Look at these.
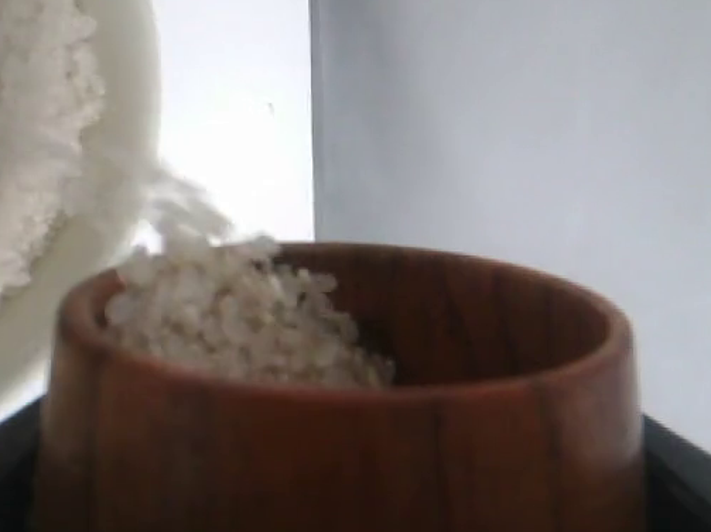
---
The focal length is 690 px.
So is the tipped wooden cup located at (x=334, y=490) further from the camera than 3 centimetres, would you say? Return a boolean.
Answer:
true
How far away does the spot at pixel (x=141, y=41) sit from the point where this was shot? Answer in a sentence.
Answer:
From the lens, the spot at pixel (x=141, y=41) is about 15.3 centimetres away.
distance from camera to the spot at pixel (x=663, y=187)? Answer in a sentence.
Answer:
In camera coordinates, the spot at pixel (x=663, y=187) has a depth of 32.0 centimetres.
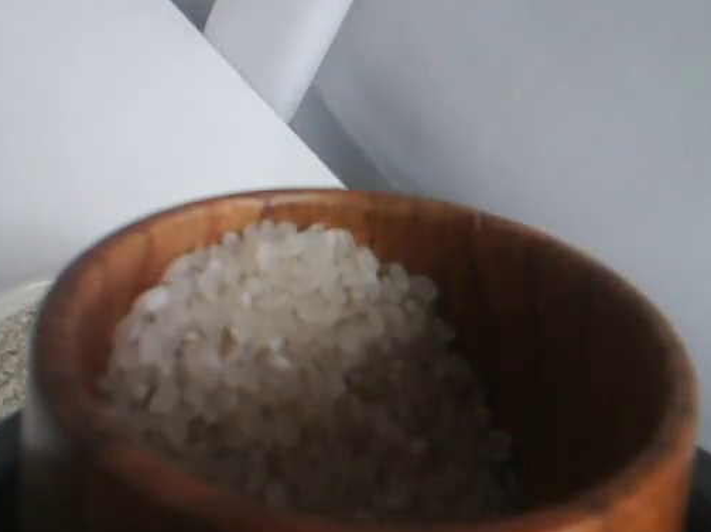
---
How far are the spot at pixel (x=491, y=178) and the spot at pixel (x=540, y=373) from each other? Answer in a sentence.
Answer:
The real-world distance between the spot at pixel (x=491, y=178) and the spot at pixel (x=540, y=373) is approximately 35.6 centimetres.
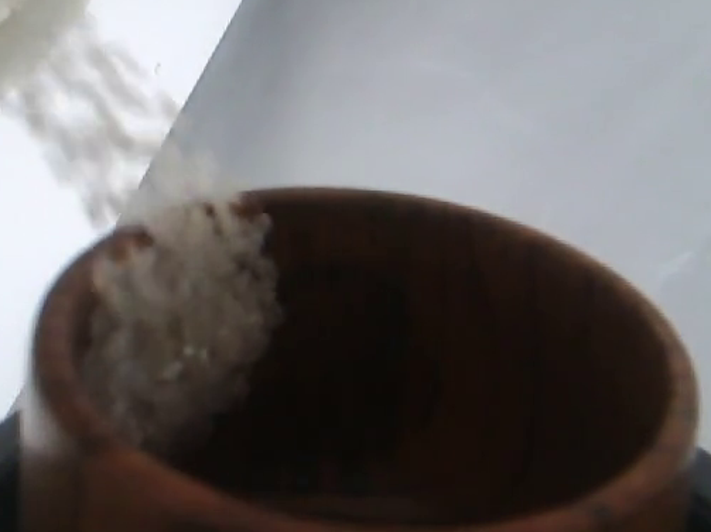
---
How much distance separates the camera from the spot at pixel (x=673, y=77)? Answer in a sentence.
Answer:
The camera is separated from the spot at pixel (x=673, y=77) by 30.3 centimetres.
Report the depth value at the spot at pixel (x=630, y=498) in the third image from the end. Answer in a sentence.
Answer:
Measured from the camera, the spot at pixel (x=630, y=498) in the third image from the end is 8.2 centimetres away.
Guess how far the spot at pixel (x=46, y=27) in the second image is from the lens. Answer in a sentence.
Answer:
The spot at pixel (x=46, y=27) in the second image appears at a camera distance of 41.2 centimetres.
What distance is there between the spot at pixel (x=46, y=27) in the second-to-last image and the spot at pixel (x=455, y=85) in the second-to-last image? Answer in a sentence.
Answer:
The segment joining the spot at pixel (x=46, y=27) in the second-to-last image and the spot at pixel (x=455, y=85) in the second-to-last image has a length of 25.0 centimetres.
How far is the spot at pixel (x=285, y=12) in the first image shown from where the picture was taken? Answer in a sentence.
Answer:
Along the camera's viewing axis, the spot at pixel (x=285, y=12) in the first image shown is 29.8 centimetres out.
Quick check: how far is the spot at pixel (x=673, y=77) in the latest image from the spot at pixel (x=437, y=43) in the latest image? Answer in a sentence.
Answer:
The actual distance between the spot at pixel (x=673, y=77) in the latest image and the spot at pixel (x=437, y=43) in the latest image is close to 10.5 centimetres.
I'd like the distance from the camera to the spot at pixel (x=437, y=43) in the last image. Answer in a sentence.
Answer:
The spot at pixel (x=437, y=43) in the last image has a depth from the camera of 34.0 centimetres.
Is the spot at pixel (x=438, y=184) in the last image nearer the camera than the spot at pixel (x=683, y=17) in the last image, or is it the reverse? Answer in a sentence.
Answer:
The spot at pixel (x=438, y=184) in the last image and the spot at pixel (x=683, y=17) in the last image differ in depth, and the closer of them is the spot at pixel (x=683, y=17) in the last image.
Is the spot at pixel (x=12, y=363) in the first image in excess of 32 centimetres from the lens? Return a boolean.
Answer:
false
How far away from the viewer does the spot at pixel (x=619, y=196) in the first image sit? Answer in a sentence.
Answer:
The camera sees the spot at pixel (x=619, y=196) in the first image at a depth of 33.3 centimetres.
